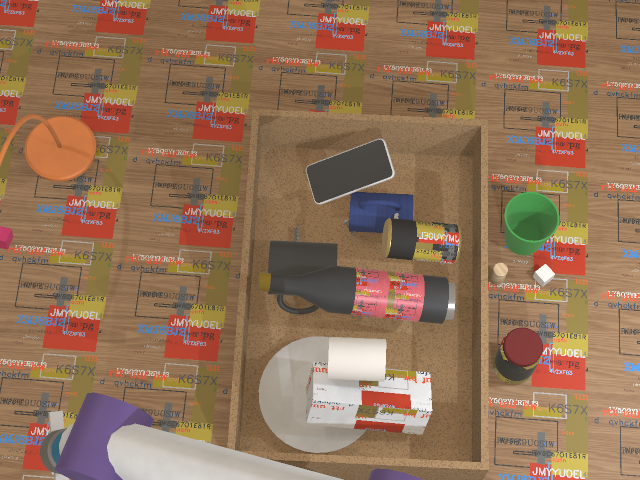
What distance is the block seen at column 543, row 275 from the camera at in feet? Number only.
7.2
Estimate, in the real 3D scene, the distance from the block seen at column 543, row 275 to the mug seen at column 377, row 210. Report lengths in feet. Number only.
1.0
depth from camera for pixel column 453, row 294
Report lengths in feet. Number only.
7.0
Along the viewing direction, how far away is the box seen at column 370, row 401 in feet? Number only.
6.6
